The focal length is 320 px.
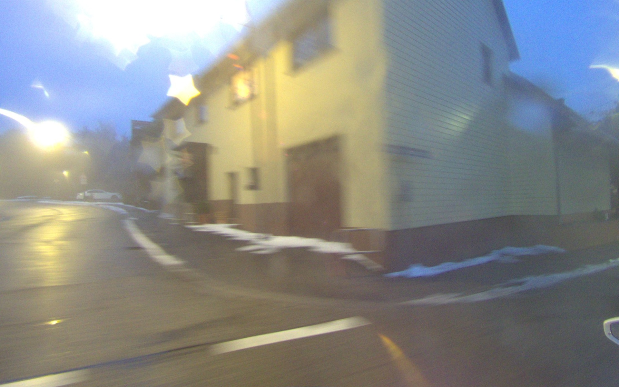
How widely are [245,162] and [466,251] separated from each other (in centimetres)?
723

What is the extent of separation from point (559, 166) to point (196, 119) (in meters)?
14.1

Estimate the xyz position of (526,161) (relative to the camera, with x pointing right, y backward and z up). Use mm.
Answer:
(7187, -10632, 1093)

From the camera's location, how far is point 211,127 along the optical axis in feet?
41.5

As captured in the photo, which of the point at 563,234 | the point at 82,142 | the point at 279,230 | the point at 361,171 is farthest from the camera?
the point at 82,142

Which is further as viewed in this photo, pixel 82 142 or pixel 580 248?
pixel 82 142

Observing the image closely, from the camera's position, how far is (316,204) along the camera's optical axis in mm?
8160

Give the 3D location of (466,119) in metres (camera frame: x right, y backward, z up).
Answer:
(4.41, -9.05, 2.10)

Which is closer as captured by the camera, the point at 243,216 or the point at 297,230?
the point at 297,230

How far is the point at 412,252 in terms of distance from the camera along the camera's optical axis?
22.7 ft

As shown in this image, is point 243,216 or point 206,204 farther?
point 206,204

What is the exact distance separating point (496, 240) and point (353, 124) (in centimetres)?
668

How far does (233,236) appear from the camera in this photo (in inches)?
368

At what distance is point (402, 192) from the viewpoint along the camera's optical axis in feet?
20.8

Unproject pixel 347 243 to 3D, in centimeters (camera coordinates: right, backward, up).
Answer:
(78, -702, -102)

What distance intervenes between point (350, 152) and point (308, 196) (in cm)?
201

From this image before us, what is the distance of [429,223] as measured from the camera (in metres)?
7.39

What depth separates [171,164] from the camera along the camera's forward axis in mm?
16782

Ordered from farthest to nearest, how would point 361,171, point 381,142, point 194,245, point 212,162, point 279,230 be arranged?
point 212,162 → point 279,230 → point 194,245 → point 361,171 → point 381,142

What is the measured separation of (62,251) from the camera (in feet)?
26.1

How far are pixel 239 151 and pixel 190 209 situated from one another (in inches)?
128

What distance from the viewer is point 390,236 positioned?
6.43 meters

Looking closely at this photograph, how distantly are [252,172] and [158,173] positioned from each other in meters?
13.9
